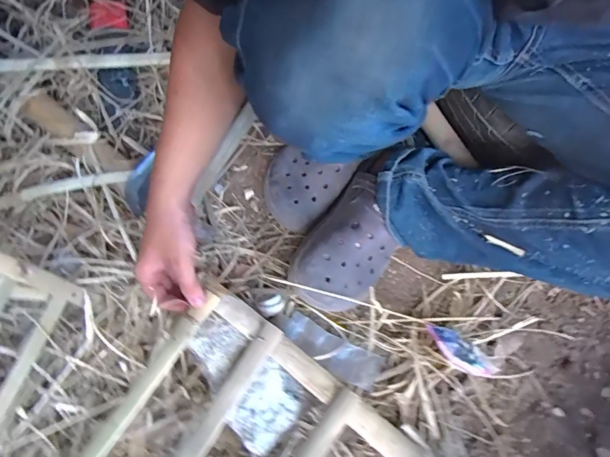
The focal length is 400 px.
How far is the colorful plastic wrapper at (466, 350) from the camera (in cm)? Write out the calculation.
Opposite edges: (426, 325), (495, 375)
Actual size ≈ 10.5 cm
Apparent size = √((495 − 426)² + (375 − 325)²) = 85 px
Depth = focal length × actual size / apparent size = 400 × 10.5 / 85 = 49.4 cm
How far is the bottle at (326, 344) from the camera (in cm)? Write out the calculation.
Opposite edges: (255, 304), (377, 378)
Actual size ≈ 17.5 cm
Apparent size = √((377 − 255)² + (378 − 304)²) = 143 px
Depth = focal length × actual size / apparent size = 400 × 17.5 / 143 = 49.0 cm
